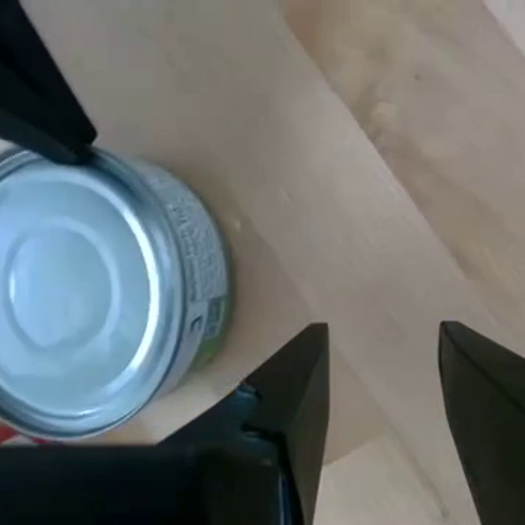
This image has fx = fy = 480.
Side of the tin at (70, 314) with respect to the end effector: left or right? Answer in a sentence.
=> Horizontally, the tin at (70, 314) is offset from the gripper to the left.
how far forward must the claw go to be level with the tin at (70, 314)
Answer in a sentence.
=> The gripper's remaining advance to be level with the tin at (70, 314) is 0.015 m.
